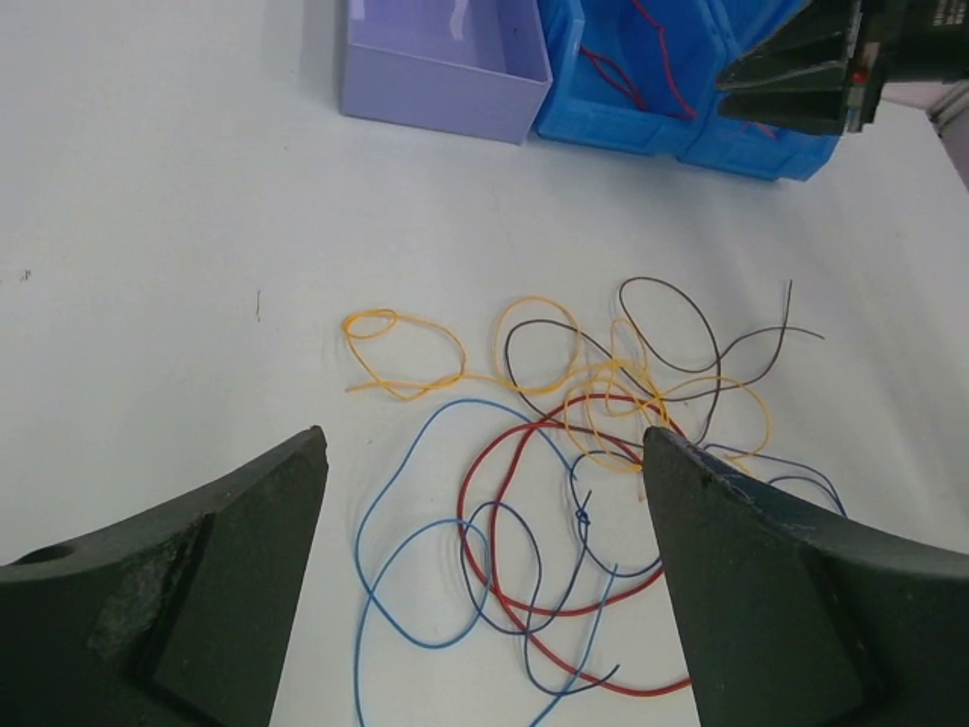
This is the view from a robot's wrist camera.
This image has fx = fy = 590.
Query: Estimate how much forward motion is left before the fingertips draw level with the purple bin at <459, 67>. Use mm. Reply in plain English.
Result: Depth-wise, along the approach, the purple bin at <459, 67> lies in front of the fingers by 400 mm.
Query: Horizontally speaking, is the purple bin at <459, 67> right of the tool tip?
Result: No.
